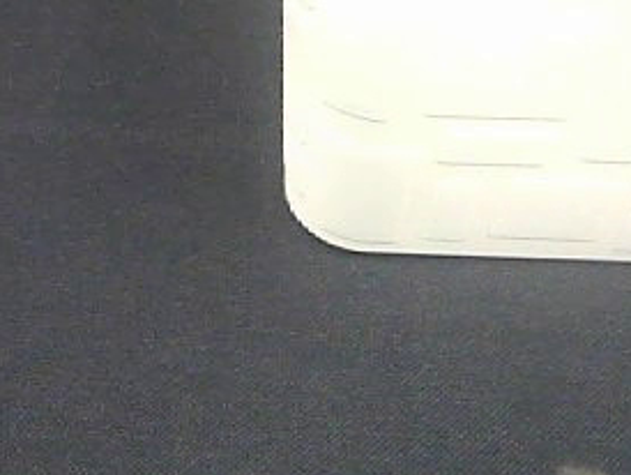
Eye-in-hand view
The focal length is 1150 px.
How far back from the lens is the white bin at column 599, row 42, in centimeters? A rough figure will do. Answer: Approx. 29 cm
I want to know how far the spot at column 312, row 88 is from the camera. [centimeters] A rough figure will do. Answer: Approx. 32 cm
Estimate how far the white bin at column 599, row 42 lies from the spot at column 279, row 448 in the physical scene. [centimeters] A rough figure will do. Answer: Approx. 14 cm
